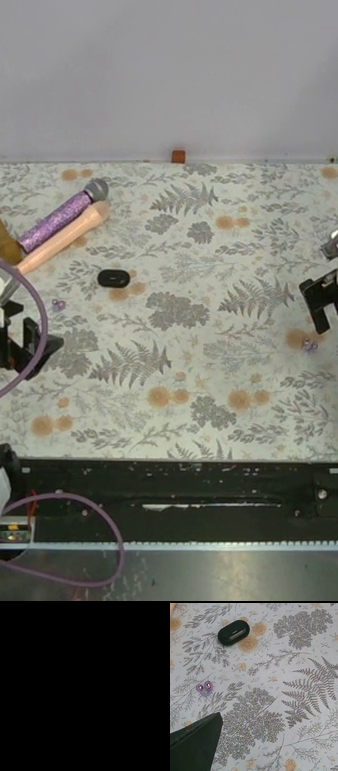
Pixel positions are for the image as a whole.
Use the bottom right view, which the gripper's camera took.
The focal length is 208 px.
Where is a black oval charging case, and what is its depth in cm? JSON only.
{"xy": [233, 632], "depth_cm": 40.1}
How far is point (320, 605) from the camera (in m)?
0.460
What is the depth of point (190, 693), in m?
0.383
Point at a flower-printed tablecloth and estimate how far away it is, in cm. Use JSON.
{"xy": [311, 647], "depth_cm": 42.5}
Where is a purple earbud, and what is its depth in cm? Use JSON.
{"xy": [207, 686], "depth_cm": 38.0}
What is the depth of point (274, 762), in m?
0.353
